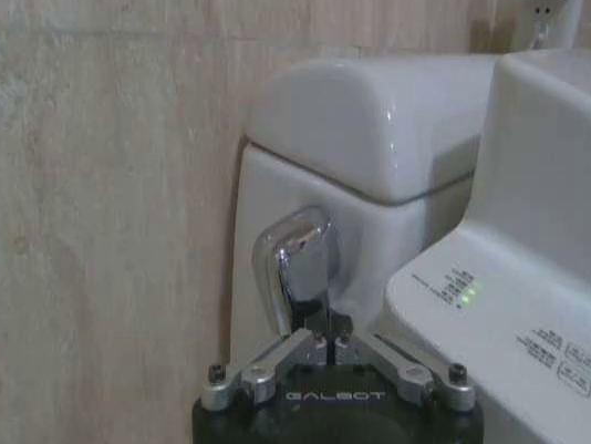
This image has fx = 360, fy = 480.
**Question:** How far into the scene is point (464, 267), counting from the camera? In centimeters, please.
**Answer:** 18.2 cm

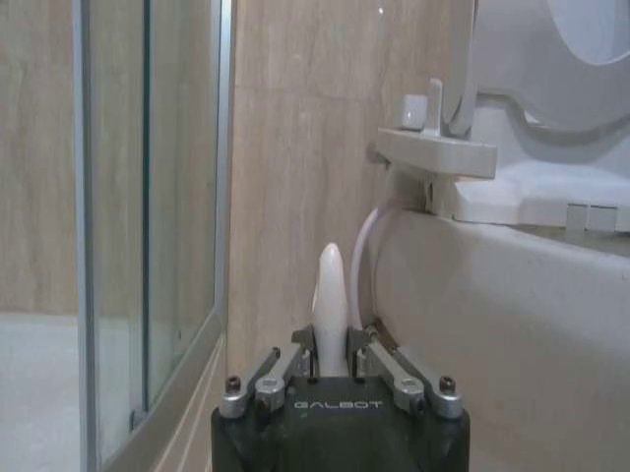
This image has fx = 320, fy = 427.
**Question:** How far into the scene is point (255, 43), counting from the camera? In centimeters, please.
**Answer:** 73.9 cm

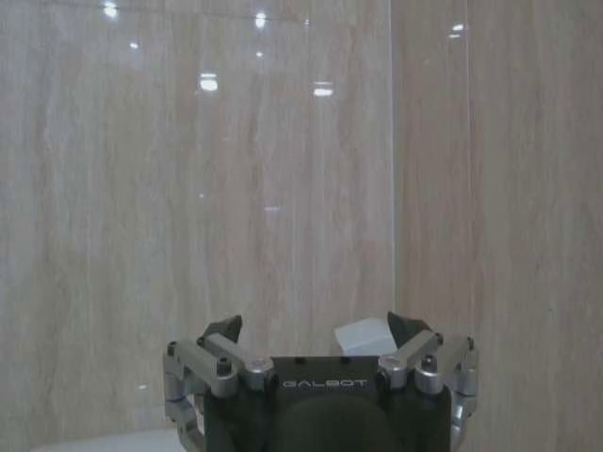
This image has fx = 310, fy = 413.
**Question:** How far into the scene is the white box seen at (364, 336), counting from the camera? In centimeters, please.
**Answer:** 53.8 cm

